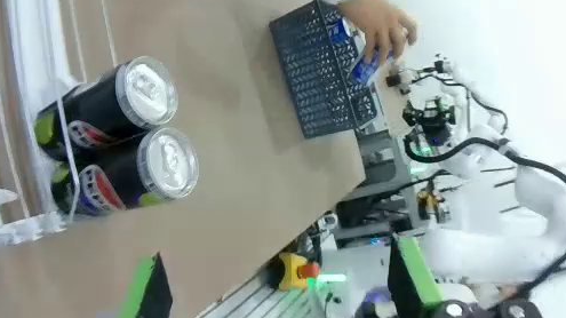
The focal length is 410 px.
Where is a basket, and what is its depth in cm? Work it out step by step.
Position in the image: (333, 102)
Edge pixels: (302, 6), (342, 129)
Size in pixels = sqrt((342 - 302)^2 + (129 - 6)^2) = 129 px
Physical size: about 27.9 cm
Depth = focal length * physical size / size in pixels = 410 * 27.9 / 129 = 88.7 cm
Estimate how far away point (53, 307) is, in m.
0.325
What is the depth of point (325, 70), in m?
0.860
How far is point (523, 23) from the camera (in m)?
3.490
